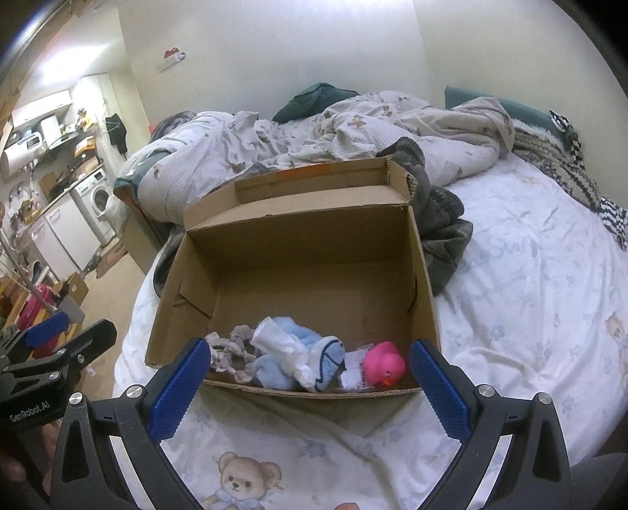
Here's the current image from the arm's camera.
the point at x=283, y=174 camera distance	417 mm
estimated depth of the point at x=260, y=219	271 mm
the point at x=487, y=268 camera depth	302 mm
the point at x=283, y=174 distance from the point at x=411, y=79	1629 mm
